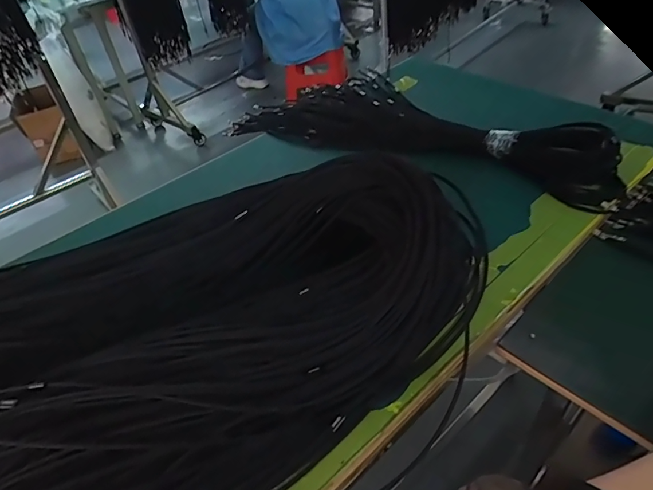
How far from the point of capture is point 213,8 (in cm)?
250.3

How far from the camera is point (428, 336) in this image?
0.512 m

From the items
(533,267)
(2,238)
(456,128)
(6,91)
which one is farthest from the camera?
(2,238)

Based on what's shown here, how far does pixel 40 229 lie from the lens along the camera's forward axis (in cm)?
210.4

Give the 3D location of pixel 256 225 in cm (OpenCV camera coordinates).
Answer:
(-9.4, -2.6, 60.5)

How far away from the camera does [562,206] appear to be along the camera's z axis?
0.663m

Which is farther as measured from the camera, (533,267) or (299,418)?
(533,267)

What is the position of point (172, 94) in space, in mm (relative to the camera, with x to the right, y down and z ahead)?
(-833, -813, 2425)

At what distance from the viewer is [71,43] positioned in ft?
7.430

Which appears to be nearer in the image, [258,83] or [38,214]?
[38,214]

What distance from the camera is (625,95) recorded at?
2408mm

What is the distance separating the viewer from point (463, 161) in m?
0.761

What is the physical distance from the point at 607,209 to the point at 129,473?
2.257ft

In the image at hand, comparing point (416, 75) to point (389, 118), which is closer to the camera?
point (389, 118)

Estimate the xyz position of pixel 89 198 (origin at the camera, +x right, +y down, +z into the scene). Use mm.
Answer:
(-1100, -218, 2085)

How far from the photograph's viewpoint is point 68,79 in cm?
216.5

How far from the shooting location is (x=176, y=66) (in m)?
2.336

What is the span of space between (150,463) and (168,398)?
5.7 cm

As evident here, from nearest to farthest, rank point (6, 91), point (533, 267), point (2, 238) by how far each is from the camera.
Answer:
point (533, 267) < point (6, 91) < point (2, 238)

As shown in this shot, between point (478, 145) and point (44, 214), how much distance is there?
2.071 meters

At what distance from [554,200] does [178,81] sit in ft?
7.249

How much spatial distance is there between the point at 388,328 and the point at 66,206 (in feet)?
6.819

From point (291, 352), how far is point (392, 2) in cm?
238.5
